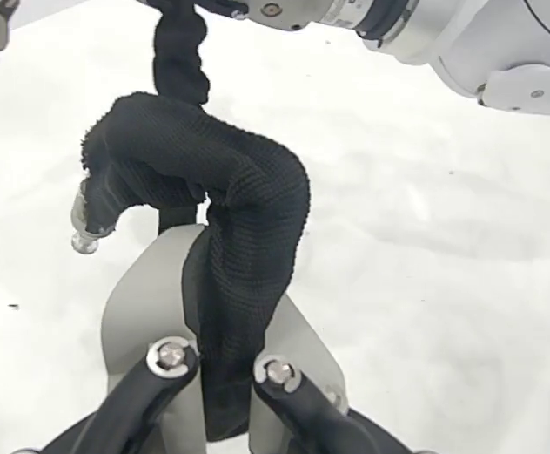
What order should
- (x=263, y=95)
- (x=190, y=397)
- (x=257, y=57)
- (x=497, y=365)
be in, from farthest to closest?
(x=257, y=57) > (x=263, y=95) > (x=497, y=365) > (x=190, y=397)

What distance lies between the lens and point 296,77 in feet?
1.635

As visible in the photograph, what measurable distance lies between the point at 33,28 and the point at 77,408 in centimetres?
39.5

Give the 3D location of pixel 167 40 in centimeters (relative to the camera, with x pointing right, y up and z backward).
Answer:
(-5.0, 8.6, -19.5)

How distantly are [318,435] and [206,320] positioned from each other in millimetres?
42

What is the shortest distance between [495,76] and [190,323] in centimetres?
24.8

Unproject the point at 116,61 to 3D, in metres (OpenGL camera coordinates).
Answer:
(-0.164, 0.171, -0.428)

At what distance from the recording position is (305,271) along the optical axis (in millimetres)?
330

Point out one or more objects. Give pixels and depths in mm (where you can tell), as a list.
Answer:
- white table (435, 285): 360 mm
- black-sleeved cable lock (229, 182)

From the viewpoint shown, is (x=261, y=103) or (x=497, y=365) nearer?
(x=497, y=365)

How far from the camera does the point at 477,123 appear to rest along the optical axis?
54.1 cm

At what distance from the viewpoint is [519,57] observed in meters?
0.254

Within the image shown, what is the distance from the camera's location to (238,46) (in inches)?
19.94

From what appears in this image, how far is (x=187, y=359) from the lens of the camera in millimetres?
86

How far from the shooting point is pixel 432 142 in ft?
1.613

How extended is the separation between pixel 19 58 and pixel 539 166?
58.2 cm

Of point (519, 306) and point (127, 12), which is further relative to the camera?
point (127, 12)

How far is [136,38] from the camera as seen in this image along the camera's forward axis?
0.461 metres
